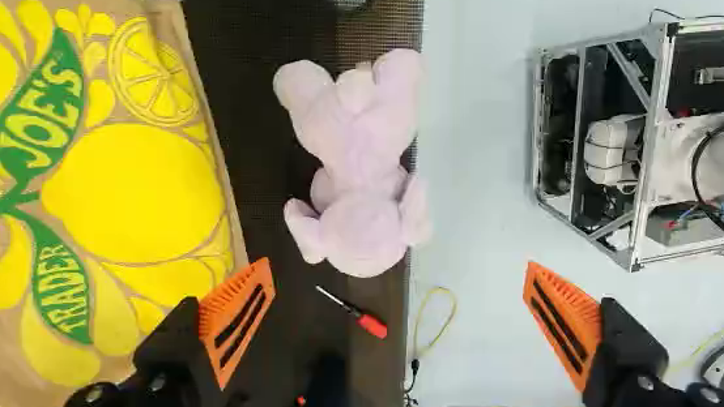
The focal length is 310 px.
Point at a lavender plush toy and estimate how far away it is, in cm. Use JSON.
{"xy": [353, 123], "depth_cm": 34.2}
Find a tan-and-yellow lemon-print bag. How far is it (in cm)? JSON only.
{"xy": [103, 221], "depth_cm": 33.1}
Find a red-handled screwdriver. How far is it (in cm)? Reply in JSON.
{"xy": [367, 322], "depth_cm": 59.7}
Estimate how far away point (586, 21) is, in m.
1.042
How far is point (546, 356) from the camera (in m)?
1.568
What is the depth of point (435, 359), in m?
1.507
